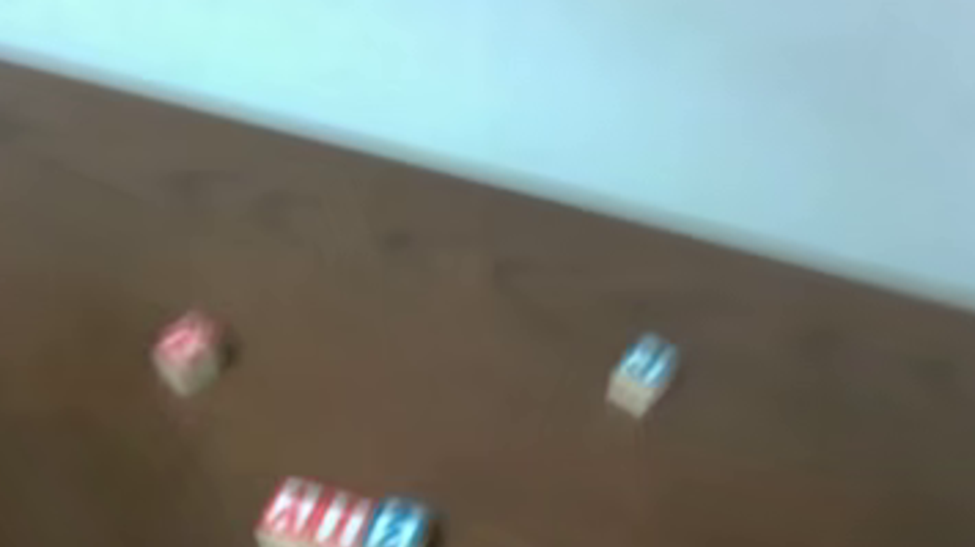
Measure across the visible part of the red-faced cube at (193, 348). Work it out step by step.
Actual size ≈ 5.0 cm
Edges: (164, 378), (217, 325)
Size in pixels = √((217 - 164)² + (378 - 325)²) = 75 px
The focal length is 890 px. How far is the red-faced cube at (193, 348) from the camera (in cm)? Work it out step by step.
Distance = focal length × actual size / size in pixels = 890 × 5.0 / 75 = 59.3 cm
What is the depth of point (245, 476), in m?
0.57
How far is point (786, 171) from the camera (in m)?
0.70
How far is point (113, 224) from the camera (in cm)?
72.6
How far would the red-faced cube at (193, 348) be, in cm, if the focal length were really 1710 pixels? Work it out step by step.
Distance = focal length × actual size / size in pixels = 1710 × 5.0 / 75 = 114.0 cm
